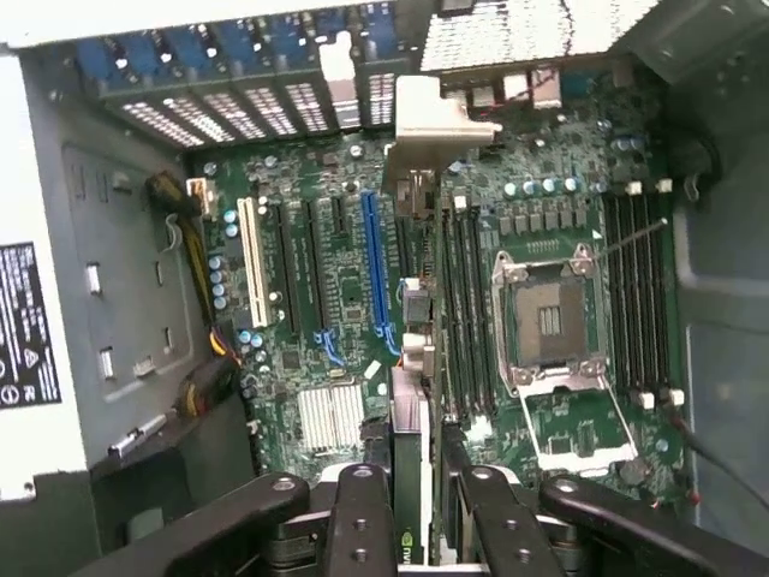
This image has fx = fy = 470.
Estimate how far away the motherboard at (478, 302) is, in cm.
32.3
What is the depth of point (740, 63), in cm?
24.1
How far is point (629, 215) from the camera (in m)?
0.322
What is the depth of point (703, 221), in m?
0.301
